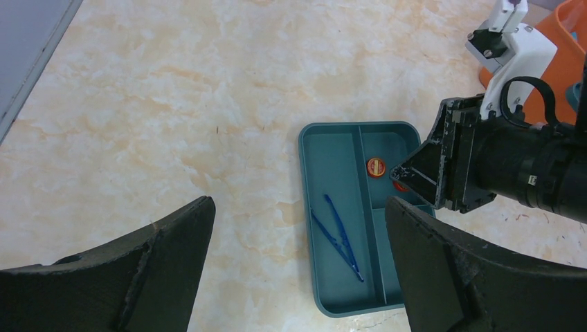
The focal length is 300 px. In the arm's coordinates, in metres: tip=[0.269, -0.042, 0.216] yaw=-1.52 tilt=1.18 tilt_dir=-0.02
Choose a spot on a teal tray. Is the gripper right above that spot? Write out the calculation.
Teal tray: pixel (339, 145)
Going straight down, the gripper lands at: (268, 235)
Gap right in the image ≈ 0.087 m
Gap up in the image ≈ 0.114 m
Image right, in the arm's axes = (cos(yaw), sin(yaw)) = (cos(-1.52), sin(-1.52)) = (0.051, -0.999)
Image up, in the arm's axes = (-sin(yaw), cos(yaw)) = (0.999, 0.051)
Move = gap right × image right + gap up × image up = 0.087 × (0.051, -0.999) + 0.114 × (0.999, 0.051) = (0.118, -0.081) m
Target = tip + move = (0.269, -0.042) + (0.118, -0.081) = (0.387, -0.123) m
Distance to move = √(0.118² + (-0.081)²) = 0.143 m
Lined up (within 0.02 m)? 0.143 ≥ 0.02, so no
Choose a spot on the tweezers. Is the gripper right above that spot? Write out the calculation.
Tweezers: pixel (349, 259)
Going straight down, the gripper lands at: (268, 235)
Gap right in the image ≈ 0.094 m
Gap up in the image ≈ -0.026 m
Image right, in the arm's axes = (cos(yaw), sin(yaw)) = (cos(-1.52), sin(-1.52)) = (0.051, -0.999)
Image up, in the arm's axes = (-sin(yaw), cos(yaw)) = (0.999, 0.051)
Move = gap right × image right + gap up × image up = 0.094 × (0.051, -0.999) + (-0.026) × (0.999, 0.051) = (-0.021, -0.095) m
Target = tip + move = (0.269, -0.042) + (-0.021, -0.095) = (0.248, -0.137) m
Distance to move = √((-0.021)² + (-0.095)²) = 0.097 m
Lined up (within 0.02 m)? 0.097 ≥ 0.02, so no
